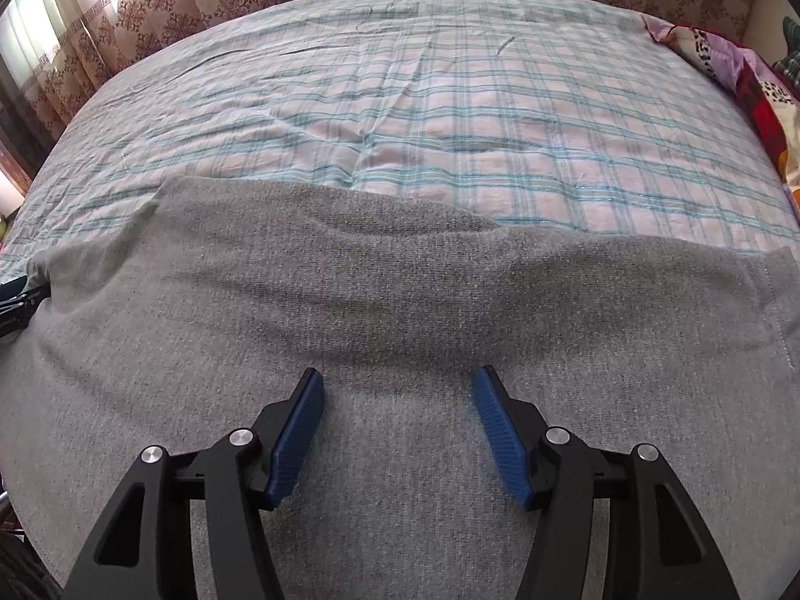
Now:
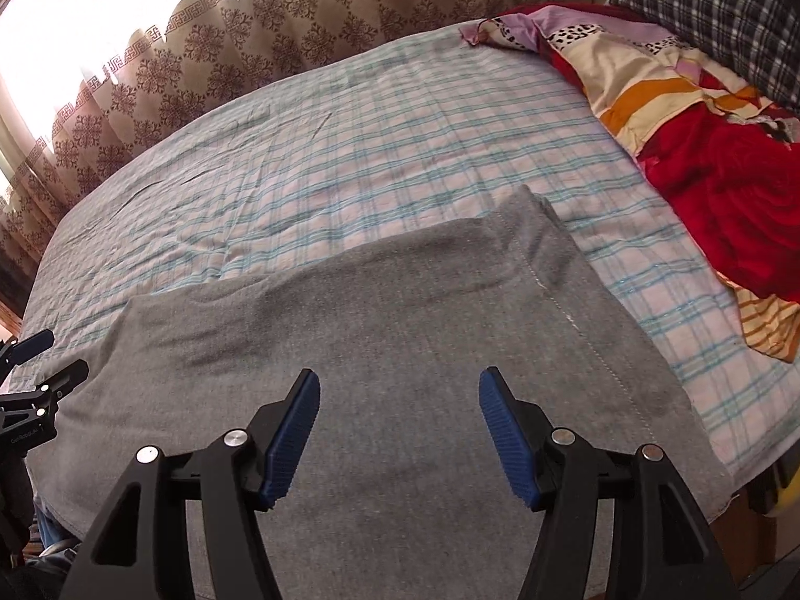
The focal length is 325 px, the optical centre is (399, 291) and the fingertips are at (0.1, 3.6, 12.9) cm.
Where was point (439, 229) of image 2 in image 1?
[721, 255]
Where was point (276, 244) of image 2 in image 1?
[467, 167]
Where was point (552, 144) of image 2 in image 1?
[761, 197]
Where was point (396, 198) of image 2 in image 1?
[641, 179]
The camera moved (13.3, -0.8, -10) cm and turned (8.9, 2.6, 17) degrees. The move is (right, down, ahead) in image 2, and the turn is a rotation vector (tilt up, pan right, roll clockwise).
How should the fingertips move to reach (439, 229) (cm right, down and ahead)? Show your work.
Same point in image 1: (721, 255)
Lens distortion: too large to triangulate
Depth by eye ≈ 22.1 cm
Right of the camera = (x - centre x) × depth / focal length = (439 - 399) × 22.1 / 325 = 2.7 cm
Down from the camera = (y - centre y) × depth / focal length = (229 - 291) × 22.1 / 325 = -4.2 cm
From the fingertips = (right, down, depth) - fingertips = (2.7, -4.2, 22.1) - (0.1, 3.6, 12.9) = (2.6, -7.8, 9.2) cm
Between the fingers? no
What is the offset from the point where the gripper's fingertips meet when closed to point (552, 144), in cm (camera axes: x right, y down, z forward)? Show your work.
Same point in image 1: (761, 197)
Lens distortion: too large to triangulate
Depth by eye ≈ 26.7 cm
Right of the camera ≈ 14.8 cm
Down from the camera ≈ -14.2 cm
From the fingertips = (right, down, depth) - fingertips = (14.8, -14.2, 26.7) - (0.1, 3.6, 12.9) = (14.7, -17.8, 13.8) cm
Between the fingers? no
